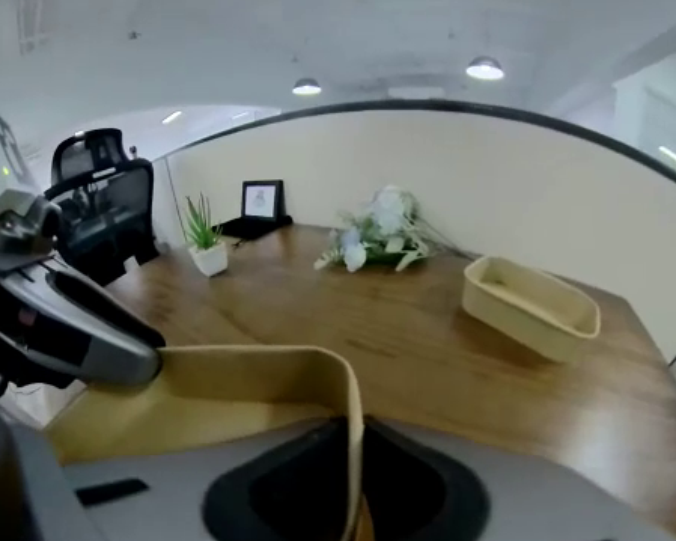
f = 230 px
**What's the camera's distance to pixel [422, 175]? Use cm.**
about 40 cm

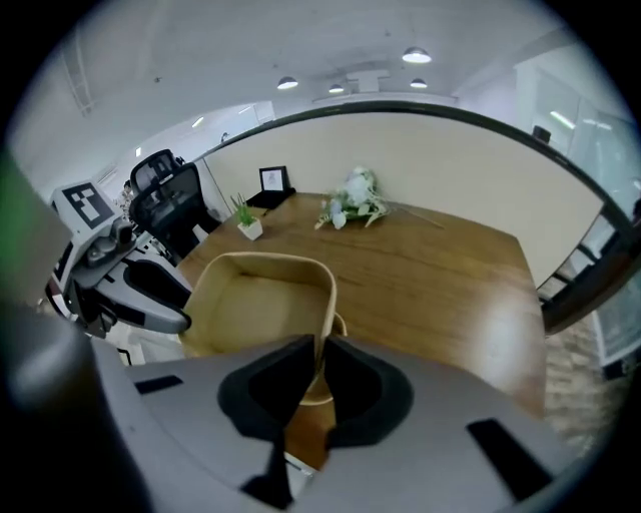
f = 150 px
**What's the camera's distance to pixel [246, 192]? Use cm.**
about 74 cm

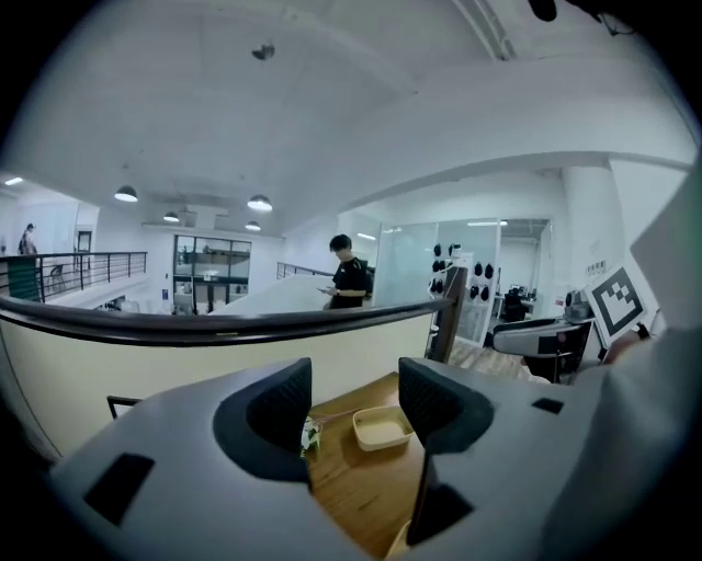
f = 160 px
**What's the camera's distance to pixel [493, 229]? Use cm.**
about 233 cm

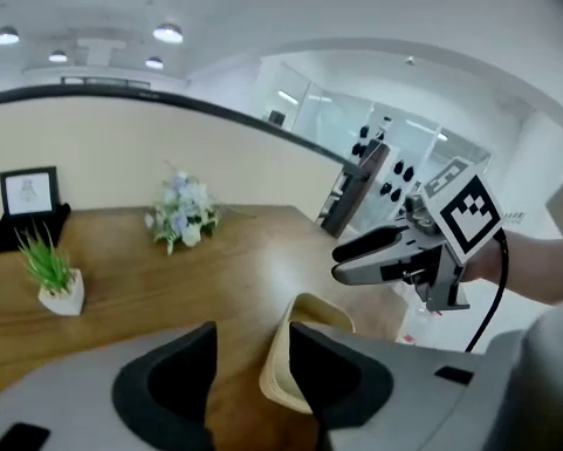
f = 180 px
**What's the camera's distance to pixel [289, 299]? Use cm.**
about 33 cm

